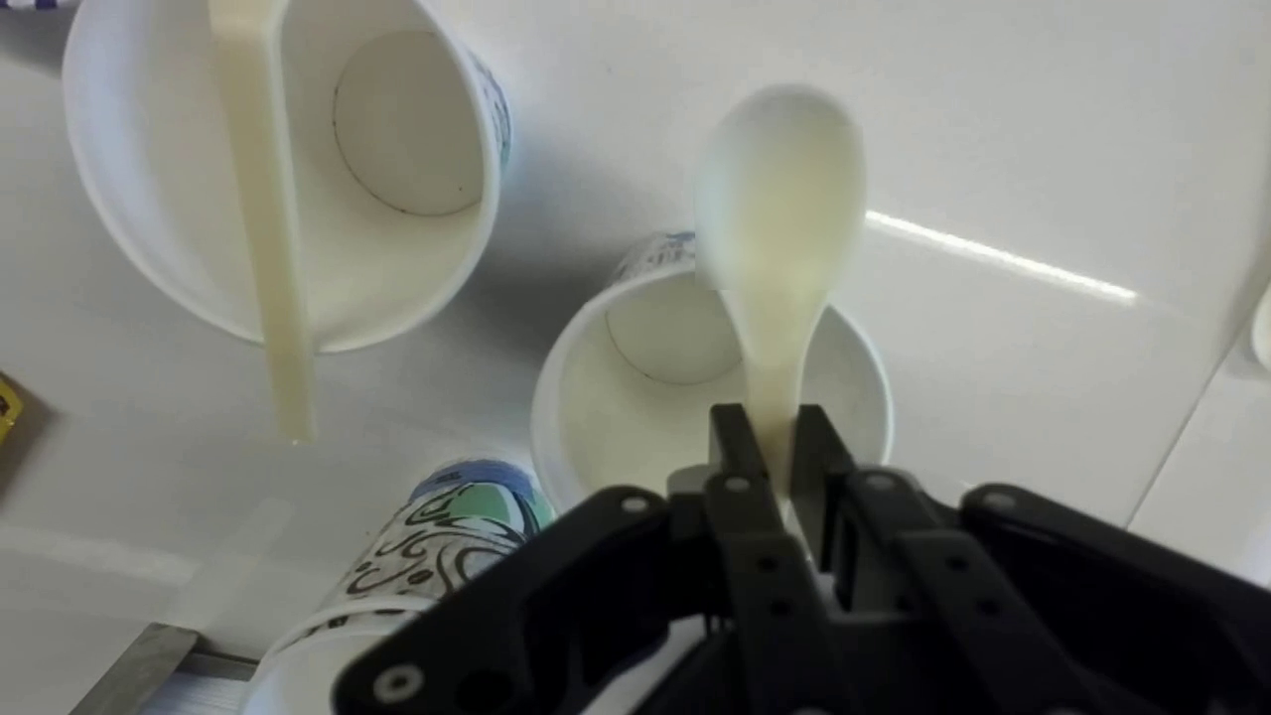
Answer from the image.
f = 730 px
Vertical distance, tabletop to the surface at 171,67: 3.8 in
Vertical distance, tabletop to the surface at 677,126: 0.0 in
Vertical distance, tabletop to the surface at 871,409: 4.4 in
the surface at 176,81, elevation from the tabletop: 3.7 in
